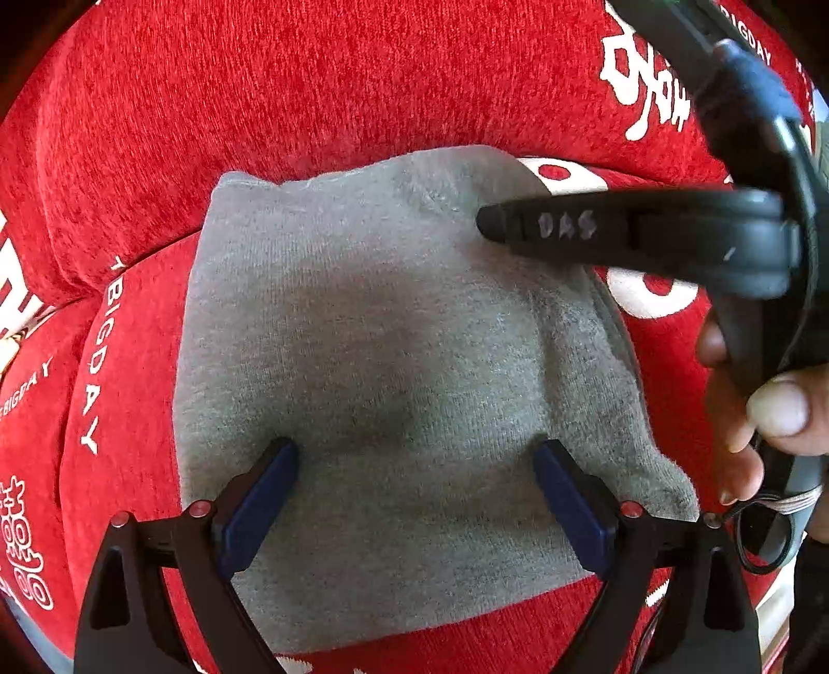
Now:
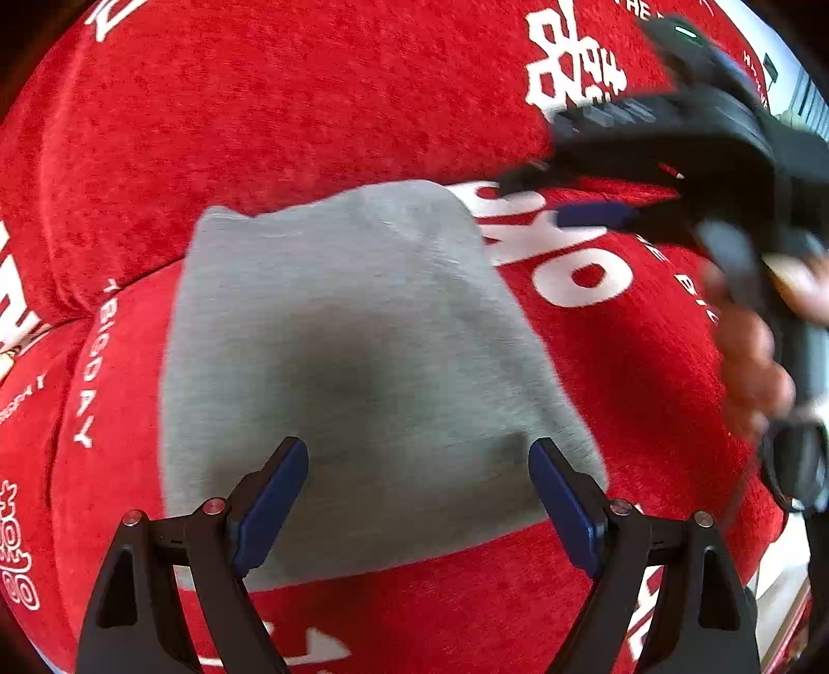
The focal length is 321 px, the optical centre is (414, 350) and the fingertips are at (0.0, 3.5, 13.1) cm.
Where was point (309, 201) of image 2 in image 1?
[347, 168]
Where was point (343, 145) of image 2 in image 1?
[390, 105]
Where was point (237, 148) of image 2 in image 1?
[260, 104]
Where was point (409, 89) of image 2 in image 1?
[472, 46]
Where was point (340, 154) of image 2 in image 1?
[386, 114]
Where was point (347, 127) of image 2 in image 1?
[396, 83]
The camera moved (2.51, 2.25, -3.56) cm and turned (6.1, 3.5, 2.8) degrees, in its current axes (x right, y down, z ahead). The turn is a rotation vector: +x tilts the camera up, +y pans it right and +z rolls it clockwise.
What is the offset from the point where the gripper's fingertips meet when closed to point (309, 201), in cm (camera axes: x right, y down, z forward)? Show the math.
Match in image 1: (347, 168)
Lens distortion: too large to triangulate
Estimated depth ≈ 27.0 cm
Right of the camera ≈ -10.1 cm
Down from the camera ≈ -14.2 cm
Offset = (right, down, depth) - fingertips = (-10.1, -14.2, 27.0) - (0.0, 3.5, 13.1) = (-10.1, -17.7, 13.9) cm
Between the fingers? no
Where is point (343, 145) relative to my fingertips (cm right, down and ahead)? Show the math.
Match in image 1: (390, 105)
Lens distortion: too large to triangulate
Estimated depth ≈ 23.1 cm
Right of the camera ≈ -6.2 cm
Down from the camera ≈ -17.7 cm
Offset = (right, down, depth) - fingertips = (-6.2, -17.7, 23.1) - (0.0, 3.5, 13.1) = (-6.2, -21.2, 10.0) cm
Between the fingers? no
